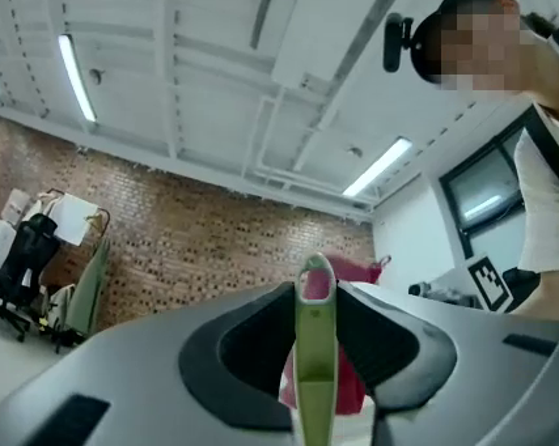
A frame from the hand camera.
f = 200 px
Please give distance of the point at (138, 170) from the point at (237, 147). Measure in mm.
Close to 1494 millimetres.

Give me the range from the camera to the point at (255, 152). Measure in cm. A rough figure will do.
The camera is 261 centimetres from the point at (255, 152).

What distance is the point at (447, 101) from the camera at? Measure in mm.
Its depth is about 1428 millimetres.

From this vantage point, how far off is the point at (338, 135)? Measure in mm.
The camera is 2191 millimetres from the point at (338, 135).

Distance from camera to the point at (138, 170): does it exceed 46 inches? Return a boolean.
True

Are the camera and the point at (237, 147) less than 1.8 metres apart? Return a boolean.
False

